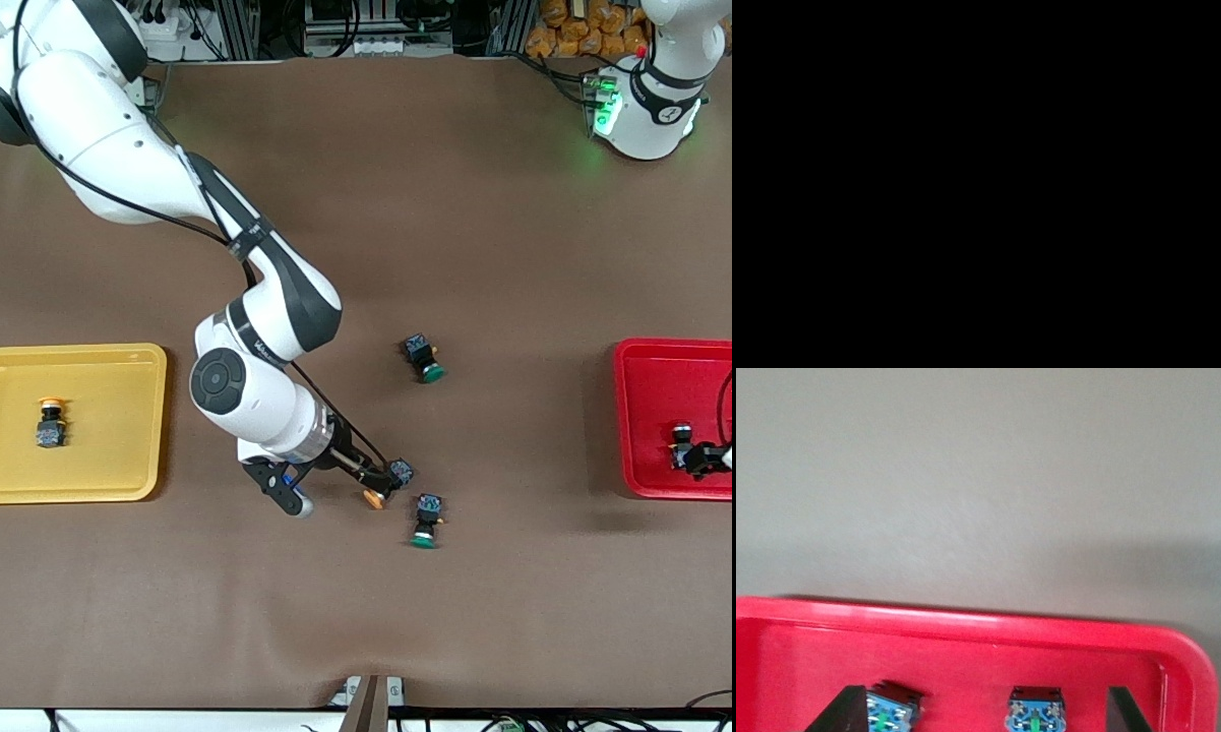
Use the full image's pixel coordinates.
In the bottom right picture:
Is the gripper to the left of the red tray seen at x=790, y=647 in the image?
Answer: Nope
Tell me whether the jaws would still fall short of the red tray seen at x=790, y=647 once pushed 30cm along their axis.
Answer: Nope
